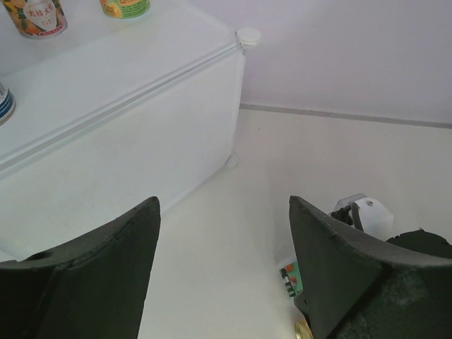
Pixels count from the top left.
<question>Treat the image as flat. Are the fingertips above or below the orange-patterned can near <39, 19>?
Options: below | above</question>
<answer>below</answer>
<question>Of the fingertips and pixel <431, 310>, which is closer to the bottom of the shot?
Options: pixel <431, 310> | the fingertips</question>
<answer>pixel <431, 310></answer>
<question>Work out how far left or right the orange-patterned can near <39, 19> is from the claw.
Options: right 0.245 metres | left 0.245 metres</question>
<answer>left 0.245 metres</answer>
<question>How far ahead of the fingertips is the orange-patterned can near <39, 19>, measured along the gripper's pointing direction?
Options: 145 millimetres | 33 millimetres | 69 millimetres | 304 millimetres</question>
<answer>304 millimetres</answer>
